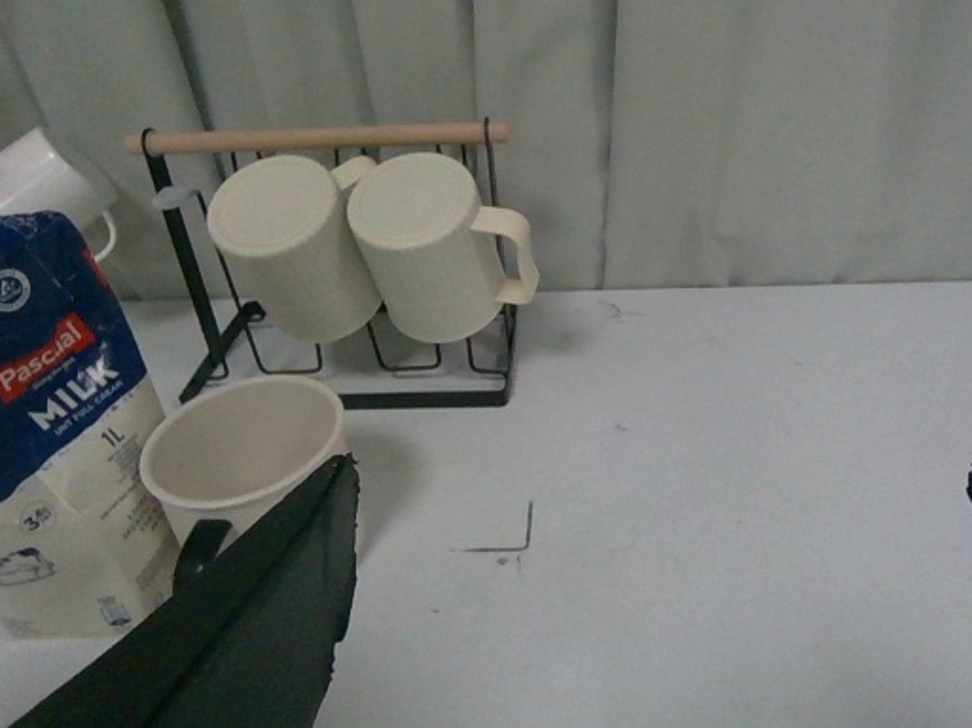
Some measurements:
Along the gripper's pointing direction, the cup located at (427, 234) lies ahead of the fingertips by 30 cm.
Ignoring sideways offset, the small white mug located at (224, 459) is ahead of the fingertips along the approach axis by 23 cm.
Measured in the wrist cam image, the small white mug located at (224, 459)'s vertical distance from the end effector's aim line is 21 cm down.
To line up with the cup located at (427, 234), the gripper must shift left.
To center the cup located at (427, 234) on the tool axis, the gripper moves 9 cm left and 11 cm down.
